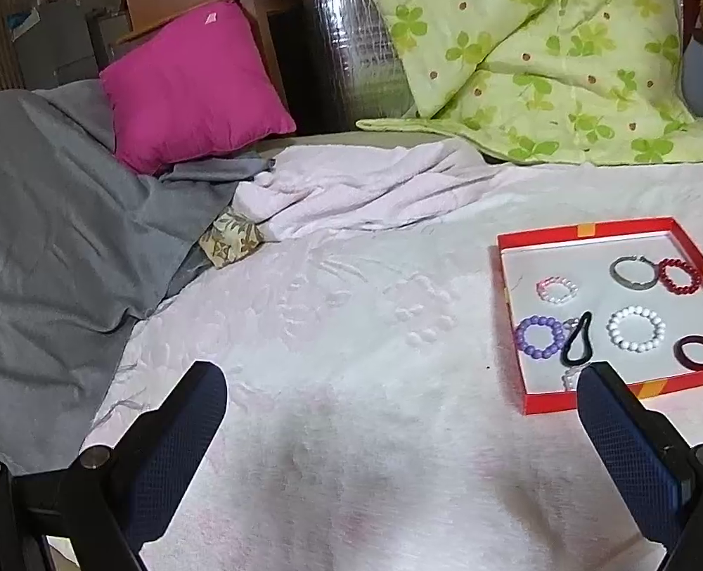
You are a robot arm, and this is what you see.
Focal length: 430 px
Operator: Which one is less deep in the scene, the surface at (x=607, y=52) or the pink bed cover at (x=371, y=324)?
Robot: The pink bed cover at (x=371, y=324).
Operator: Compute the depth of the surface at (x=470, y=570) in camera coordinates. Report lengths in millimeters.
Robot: Approx. 274 mm.
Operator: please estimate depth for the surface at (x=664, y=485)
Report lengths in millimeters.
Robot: Approx. 59 mm.
